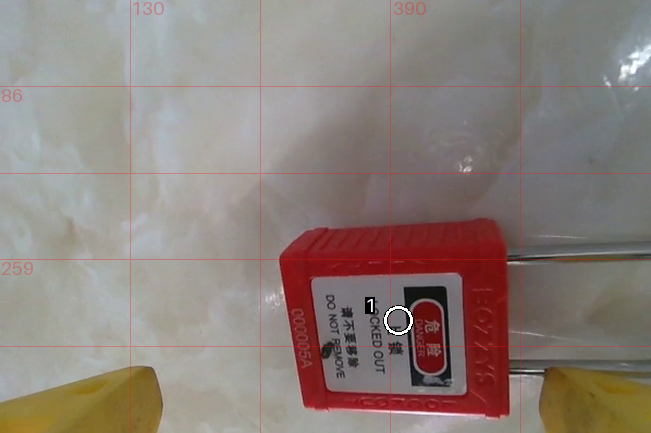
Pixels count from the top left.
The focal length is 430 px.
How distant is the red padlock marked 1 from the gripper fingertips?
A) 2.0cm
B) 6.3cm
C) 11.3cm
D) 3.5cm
A
